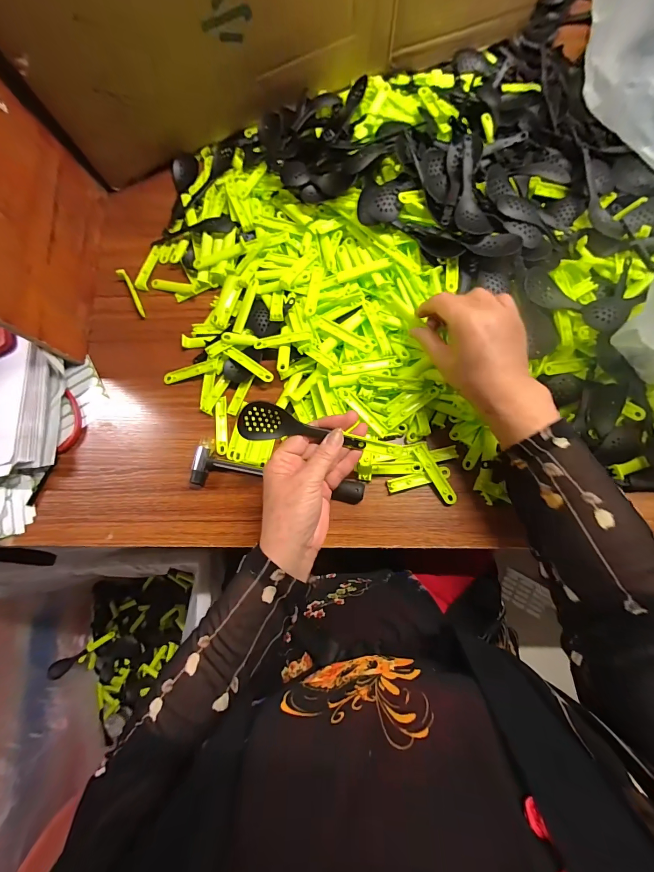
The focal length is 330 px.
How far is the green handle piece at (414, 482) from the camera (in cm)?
39.6
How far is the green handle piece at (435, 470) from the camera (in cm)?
39.6
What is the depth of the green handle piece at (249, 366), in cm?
42.8
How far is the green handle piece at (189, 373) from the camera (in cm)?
43.8
